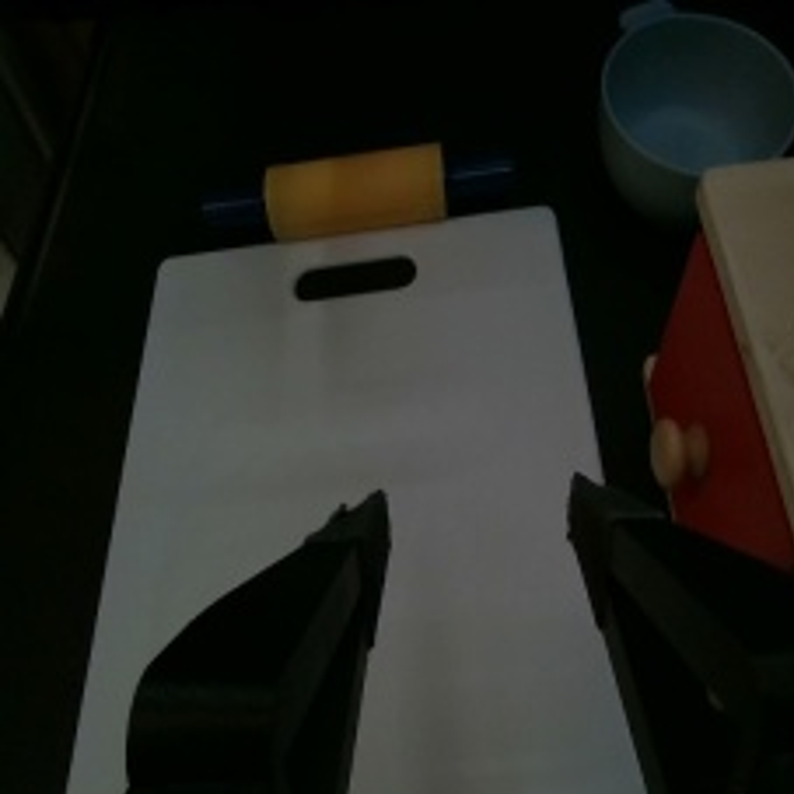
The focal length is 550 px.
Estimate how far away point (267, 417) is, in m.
0.314
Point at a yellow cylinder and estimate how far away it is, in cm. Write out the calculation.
Position in the image: (386, 187)
Edge pixels: (269, 205), (442, 180)
Apparent size = √((442 - 269)² + (205 - 180)²) = 175 px
Real size ≈ 10.7 cm
Distance from the camera = focal length · real size / apparent size = 550 · 10.7 / 175 = 33.6 cm
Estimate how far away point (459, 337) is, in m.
0.326
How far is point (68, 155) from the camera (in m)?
0.415
